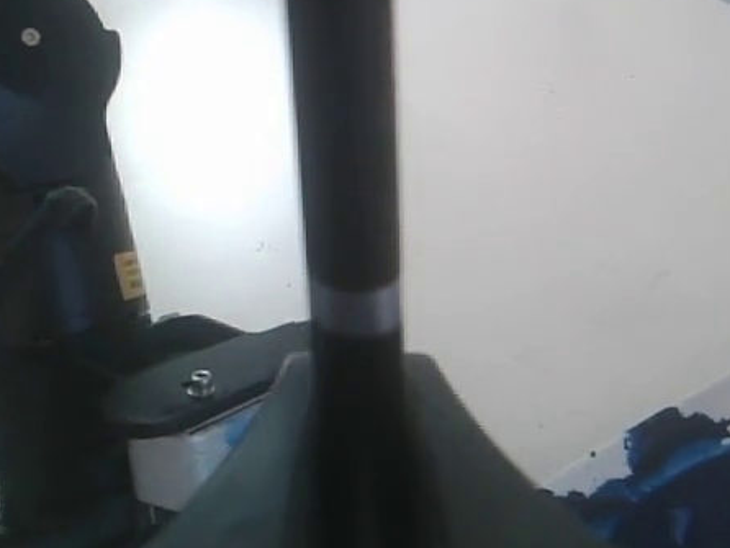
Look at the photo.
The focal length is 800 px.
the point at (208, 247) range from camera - 52.5 cm
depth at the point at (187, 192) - 58.1 cm
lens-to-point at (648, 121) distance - 58.3 cm
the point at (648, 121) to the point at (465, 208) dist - 16.4 cm
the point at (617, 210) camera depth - 50.7 cm
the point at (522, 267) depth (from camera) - 47.5 cm
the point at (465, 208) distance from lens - 52.8 cm
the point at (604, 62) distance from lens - 66.4 cm
